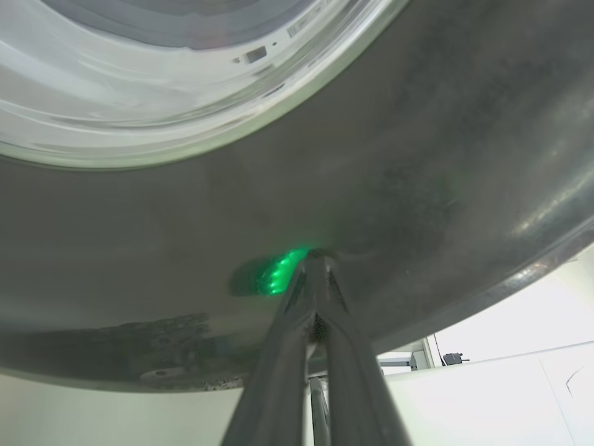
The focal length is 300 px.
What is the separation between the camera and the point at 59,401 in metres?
0.494

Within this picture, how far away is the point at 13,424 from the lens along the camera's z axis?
0.419m

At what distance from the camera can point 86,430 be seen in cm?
51.7

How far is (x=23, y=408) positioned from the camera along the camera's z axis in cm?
43.8
